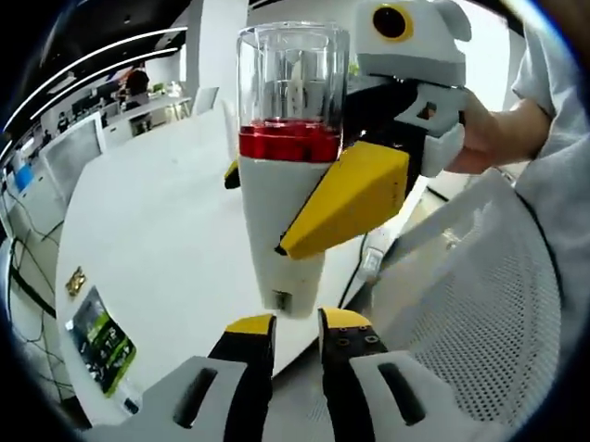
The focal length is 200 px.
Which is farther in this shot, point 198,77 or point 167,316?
point 198,77

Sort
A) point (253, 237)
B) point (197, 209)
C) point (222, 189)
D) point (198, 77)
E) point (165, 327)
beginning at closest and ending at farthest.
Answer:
point (253, 237)
point (165, 327)
point (197, 209)
point (222, 189)
point (198, 77)

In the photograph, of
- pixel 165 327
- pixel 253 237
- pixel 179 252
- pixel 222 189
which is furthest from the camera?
pixel 222 189

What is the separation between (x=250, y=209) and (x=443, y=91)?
0.382 ft

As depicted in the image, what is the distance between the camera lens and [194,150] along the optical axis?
541 millimetres

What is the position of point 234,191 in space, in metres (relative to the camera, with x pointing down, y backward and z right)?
(-0.061, -0.390, -0.125)

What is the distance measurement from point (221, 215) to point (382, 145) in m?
0.32

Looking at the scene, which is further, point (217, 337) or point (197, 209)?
point (197, 209)

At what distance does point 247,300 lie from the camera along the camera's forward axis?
227 mm

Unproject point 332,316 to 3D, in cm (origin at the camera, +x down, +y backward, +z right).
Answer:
(5.0, -9.4, 2.0)

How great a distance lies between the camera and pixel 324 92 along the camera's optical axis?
50mm

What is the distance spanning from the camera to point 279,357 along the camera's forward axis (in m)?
0.18

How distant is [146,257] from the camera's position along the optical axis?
25.1 cm

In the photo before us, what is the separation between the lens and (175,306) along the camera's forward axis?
20.5cm

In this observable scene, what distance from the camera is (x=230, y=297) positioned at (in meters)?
0.23

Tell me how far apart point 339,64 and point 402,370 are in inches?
4.02

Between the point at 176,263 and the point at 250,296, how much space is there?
12.7 centimetres

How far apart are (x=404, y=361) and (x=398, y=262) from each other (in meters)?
0.25

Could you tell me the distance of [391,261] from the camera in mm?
283

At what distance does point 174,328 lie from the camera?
0.18 metres

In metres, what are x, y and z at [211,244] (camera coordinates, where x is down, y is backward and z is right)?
(0.036, -0.287, -0.129)

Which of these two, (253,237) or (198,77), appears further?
(198,77)

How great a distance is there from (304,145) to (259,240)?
0.140 ft
